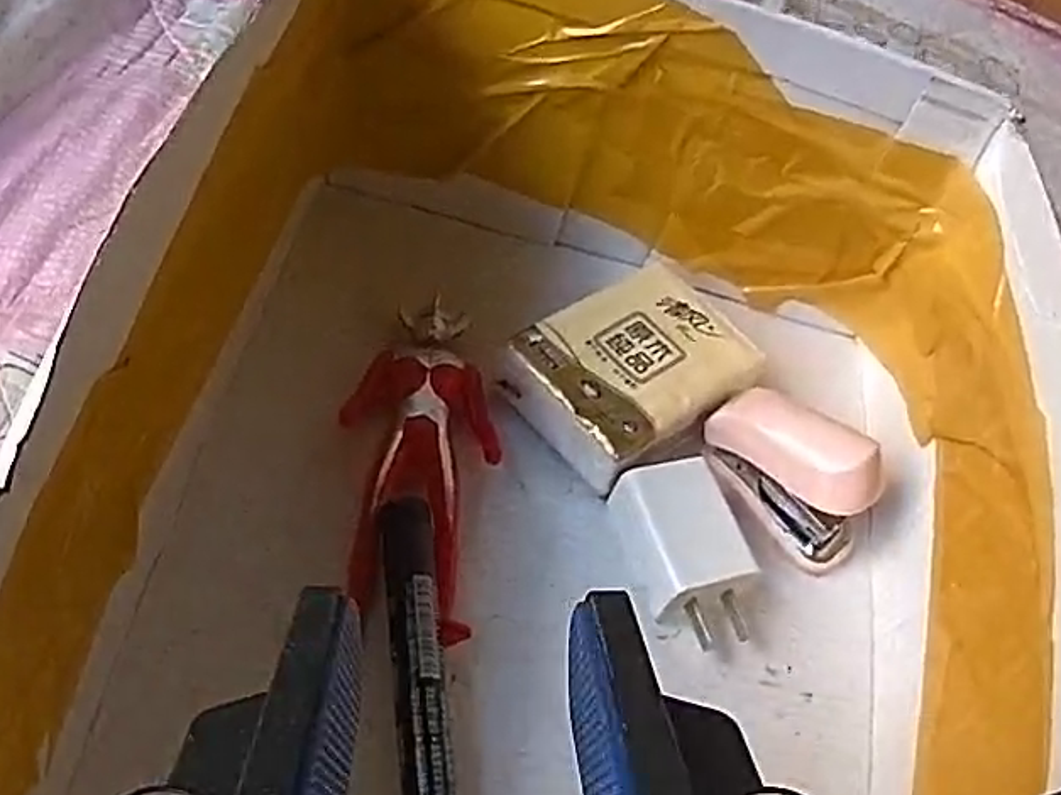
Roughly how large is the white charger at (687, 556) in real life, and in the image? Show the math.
Real size ≈ 5.7 cm
Edges: (665, 462), (710, 650)
Apparent size = √((710 − 665)² + (650 − 462)²) = 193 px
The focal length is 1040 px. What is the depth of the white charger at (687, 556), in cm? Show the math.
Depth = focal length × real size / apparent size = 1040 × 5.7 / 193 = 30.7 cm
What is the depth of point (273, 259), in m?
0.339
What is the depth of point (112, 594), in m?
0.244
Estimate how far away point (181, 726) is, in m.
0.251
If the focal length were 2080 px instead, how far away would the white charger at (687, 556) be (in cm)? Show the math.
Depth = focal length × real size / apparent size = 2080 × 5.7 / 193 = 61.4 cm
